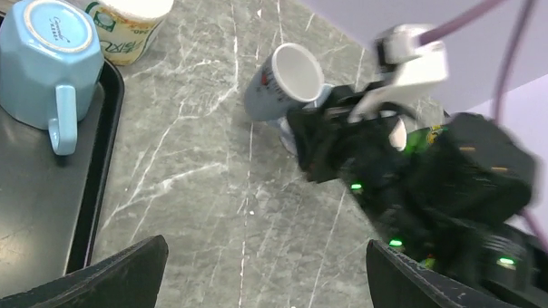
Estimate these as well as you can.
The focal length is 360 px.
Operator: If the black tray at <45, 196> is the target, which direction of camera turn would correct the aim, right or left?
Robot: left
Operator: If the light-blue mug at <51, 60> were pushed directly away from the centre of the photo, which way would it move in the image, left or right?
Robot: left
